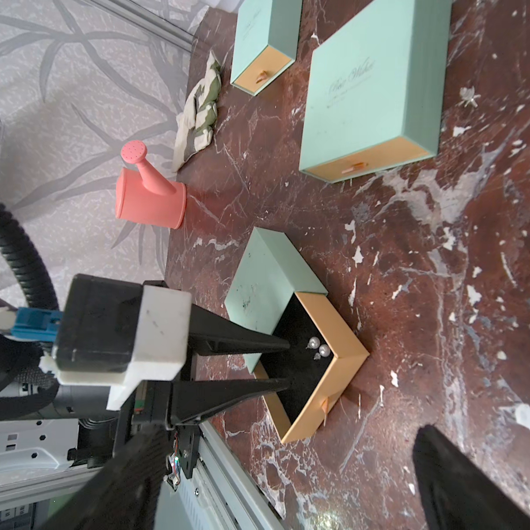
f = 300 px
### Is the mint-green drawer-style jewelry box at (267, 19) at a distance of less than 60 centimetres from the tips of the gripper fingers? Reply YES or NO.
YES

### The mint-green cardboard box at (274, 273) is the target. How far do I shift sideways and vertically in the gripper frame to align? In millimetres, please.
12 to the left, 28 down

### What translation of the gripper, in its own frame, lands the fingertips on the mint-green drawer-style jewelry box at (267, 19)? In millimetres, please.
22 to the left, 164 up, 319 forward

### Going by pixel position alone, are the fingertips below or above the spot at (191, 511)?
above

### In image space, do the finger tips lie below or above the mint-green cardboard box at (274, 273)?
below

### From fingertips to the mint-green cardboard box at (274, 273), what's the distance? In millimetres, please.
160

